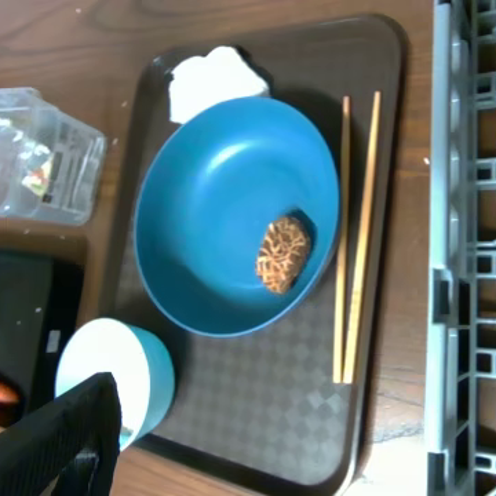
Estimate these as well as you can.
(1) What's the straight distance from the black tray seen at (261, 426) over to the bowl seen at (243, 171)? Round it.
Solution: About 9 inches
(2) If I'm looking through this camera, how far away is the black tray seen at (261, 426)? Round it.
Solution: About 15 inches
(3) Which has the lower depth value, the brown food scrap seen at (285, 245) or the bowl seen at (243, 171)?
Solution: The brown food scrap
